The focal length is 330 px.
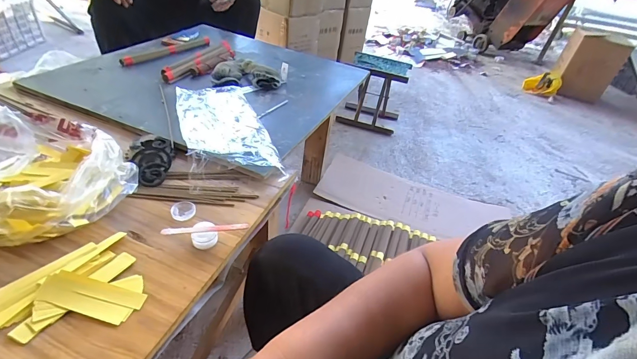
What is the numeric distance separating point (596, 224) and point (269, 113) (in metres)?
0.689

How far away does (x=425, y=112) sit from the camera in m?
1.878

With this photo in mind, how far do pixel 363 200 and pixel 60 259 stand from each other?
3.125 feet

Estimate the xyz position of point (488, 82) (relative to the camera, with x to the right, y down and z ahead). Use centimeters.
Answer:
(117.9, -67.3, 231.0)

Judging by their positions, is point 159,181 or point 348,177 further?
point 348,177

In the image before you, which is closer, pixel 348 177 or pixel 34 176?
pixel 34 176

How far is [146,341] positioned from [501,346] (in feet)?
1.225

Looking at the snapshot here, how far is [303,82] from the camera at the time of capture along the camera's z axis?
978 millimetres

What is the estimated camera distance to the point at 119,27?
4.010ft

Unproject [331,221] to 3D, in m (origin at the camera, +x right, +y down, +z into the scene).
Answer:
(0.040, 0.131, 1.043)

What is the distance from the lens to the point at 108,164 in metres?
0.503

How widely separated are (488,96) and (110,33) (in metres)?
2.077

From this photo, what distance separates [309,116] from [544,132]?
1.639 metres

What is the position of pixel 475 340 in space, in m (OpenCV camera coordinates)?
(0.098, 0.101, 0.208)

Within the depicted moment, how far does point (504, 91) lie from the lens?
2246 mm

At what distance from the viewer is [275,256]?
1.577 ft

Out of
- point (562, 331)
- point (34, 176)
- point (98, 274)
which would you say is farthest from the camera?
point (34, 176)

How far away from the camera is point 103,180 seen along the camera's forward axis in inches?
19.61

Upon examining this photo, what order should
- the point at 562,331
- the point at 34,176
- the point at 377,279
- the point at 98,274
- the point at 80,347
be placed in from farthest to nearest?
the point at 34,176
the point at 98,274
the point at 80,347
the point at 377,279
the point at 562,331

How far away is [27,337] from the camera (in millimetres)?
370

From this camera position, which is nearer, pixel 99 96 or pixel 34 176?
pixel 34 176

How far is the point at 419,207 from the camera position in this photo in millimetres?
1251

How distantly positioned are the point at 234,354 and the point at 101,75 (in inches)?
30.66
